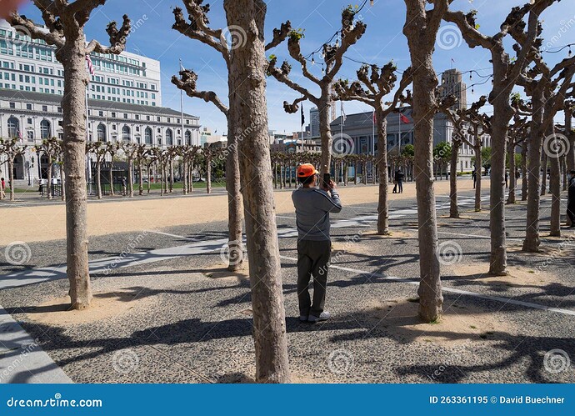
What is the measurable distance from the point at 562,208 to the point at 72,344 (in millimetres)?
20779

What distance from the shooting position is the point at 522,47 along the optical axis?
302 inches

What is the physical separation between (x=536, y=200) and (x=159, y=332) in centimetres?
845

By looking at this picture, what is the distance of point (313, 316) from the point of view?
515 cm

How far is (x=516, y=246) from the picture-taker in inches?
396

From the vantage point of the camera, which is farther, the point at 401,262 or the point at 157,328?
the point at 401,262

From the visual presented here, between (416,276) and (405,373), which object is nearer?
(405,373)

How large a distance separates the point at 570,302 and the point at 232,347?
4.86 metres

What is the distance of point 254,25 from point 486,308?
483 centimetres

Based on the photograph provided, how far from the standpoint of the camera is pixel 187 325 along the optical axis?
5074 millimetres

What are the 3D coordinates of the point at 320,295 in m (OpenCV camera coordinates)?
(0.42, 1.10, 5.14)

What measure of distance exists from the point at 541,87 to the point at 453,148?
843 cm

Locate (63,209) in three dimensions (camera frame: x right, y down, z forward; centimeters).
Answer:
(-1263, 9, 2300)

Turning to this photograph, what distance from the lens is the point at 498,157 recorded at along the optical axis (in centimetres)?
741

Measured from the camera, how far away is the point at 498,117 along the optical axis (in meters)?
7.45

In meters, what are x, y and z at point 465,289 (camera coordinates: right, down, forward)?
(2.86, 1.31, 6.54)

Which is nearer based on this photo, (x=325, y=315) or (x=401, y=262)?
(x=325, y=315)

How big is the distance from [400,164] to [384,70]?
56.5m

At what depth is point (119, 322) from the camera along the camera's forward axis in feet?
17.4

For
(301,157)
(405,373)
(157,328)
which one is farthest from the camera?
(301,157)

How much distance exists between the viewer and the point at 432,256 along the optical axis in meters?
5.21

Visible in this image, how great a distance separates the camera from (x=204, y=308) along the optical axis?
18.9 feet

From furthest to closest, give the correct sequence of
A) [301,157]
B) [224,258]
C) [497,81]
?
[301,157] > [224,258] > [497,81]
